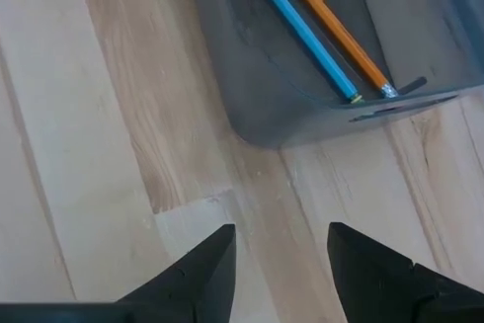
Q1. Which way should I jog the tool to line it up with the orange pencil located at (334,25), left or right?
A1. Pretty sure it's right.

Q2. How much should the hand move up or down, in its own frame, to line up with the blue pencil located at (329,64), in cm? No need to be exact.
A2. Go 5 cm up.

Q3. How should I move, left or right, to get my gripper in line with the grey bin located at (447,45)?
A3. For the grey bin located at (447,45), it's right.

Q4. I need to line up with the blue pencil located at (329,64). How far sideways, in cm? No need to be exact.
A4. My estimate is 4 cm to the right.

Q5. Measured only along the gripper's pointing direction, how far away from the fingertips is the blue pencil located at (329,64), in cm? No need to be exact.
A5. 12 cm in the pointing direction.

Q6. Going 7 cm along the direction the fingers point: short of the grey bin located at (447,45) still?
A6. Yes.

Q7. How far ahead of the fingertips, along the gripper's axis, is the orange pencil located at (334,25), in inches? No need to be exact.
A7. The orange pencil located at (334,25): 6 in.

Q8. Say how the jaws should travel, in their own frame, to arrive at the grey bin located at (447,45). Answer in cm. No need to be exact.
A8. Move the gripper 13 cm to the right, 7 cm up and 16 cm forward.

